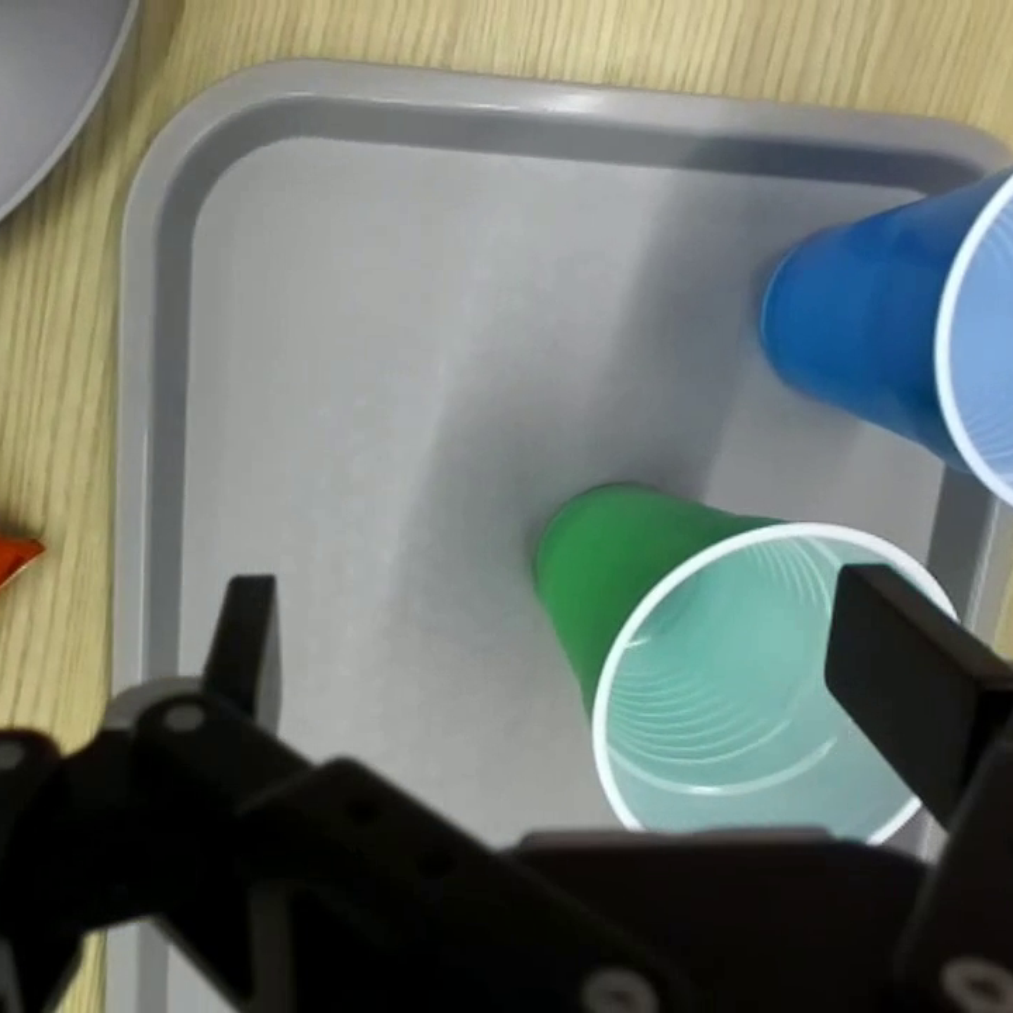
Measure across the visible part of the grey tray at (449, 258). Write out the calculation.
Real size ≈ 28.4 cm
Opposite edges: (119, 444), (943, 469)
Size in pixels = sqrt((943 - 119)^2 + (469 - 444)^2) = 824 px
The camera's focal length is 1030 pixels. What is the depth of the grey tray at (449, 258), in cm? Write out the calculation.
Distance = focal length * real size / size in pixels = 1030 * 28.4 / 824 = 35.5 cm
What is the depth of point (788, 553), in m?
0.29
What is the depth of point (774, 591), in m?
0.31
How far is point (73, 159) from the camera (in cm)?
31.3
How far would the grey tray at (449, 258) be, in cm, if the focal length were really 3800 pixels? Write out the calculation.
Distance = focal length * real size / size in pixels = 3800 * 28.4 / 824 = 131.0 cm
